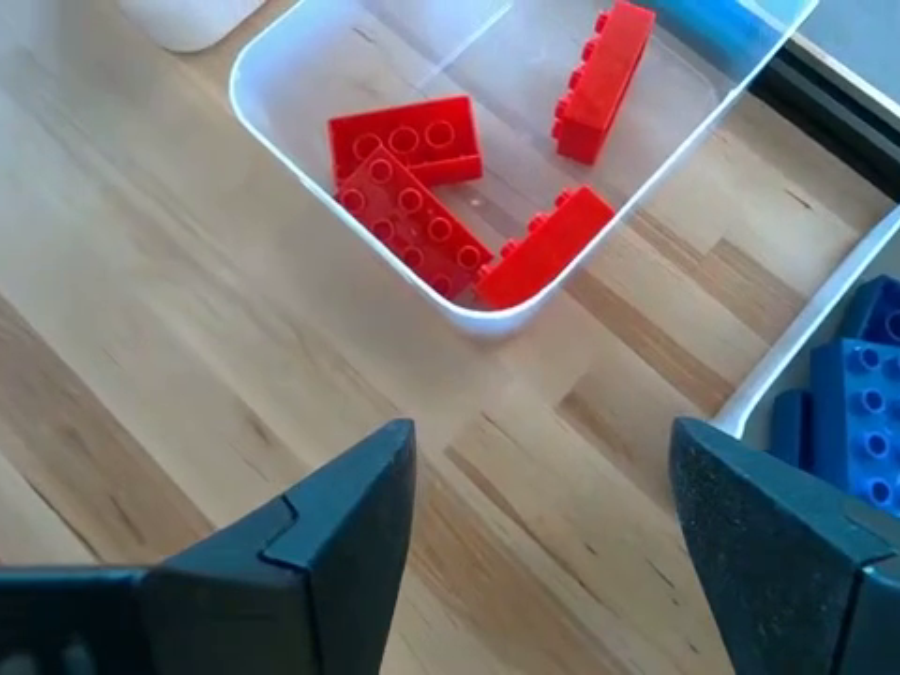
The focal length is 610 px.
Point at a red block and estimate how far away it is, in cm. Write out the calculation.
Position in the image: (585, 111)
Edges: (576, 69), (625, 92)
Size in the image = √((625 - 576)² + (92 - 69)²) = 54 px
Real size ≈ 2.4 cm
Depth = focal length · real size / size in the image = 610 · 2.4 / 54 = 27.1 cm
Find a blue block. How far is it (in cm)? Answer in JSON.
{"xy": [865, 375], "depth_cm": 22.6}
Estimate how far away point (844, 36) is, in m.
1.279
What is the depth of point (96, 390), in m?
0.269
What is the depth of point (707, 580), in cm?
9.1
